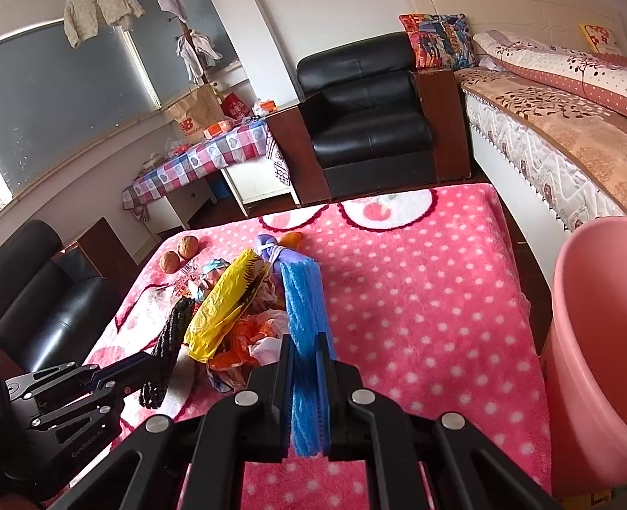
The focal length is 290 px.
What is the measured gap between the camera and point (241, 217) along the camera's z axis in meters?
1.779

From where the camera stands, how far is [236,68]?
1.735 metres

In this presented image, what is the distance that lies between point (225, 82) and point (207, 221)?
1.073 meters

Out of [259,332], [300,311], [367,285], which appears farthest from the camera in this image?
[367,285]

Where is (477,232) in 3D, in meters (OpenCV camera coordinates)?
(0.156, -0.023, 0.244)

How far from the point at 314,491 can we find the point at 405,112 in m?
1.426

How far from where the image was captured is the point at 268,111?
4.900 feet

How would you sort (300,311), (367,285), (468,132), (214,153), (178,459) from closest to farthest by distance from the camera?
(178,459) < (300,311) < (367,285) < (468,132) < (214,153)

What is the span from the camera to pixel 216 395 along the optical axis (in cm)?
20.9

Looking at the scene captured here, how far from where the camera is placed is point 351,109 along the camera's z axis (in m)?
1.507

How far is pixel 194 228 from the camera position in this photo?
1938 millimetres

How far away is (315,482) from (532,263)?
0.930 metres

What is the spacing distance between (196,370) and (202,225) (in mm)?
1839

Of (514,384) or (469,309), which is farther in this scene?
(469,309)

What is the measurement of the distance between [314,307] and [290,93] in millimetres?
1960

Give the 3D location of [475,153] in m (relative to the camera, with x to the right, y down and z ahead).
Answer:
(0.750, -0.475, 1.131)

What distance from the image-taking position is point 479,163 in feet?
3.636

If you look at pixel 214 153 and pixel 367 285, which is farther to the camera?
pixel 214 153

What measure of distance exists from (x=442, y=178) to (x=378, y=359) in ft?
4.216

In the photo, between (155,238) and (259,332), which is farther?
(155,238)

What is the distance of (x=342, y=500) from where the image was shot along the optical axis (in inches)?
4.65

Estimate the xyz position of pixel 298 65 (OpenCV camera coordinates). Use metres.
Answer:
(-0.088, -1.232, 1.587)

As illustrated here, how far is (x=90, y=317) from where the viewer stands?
2.802 ft
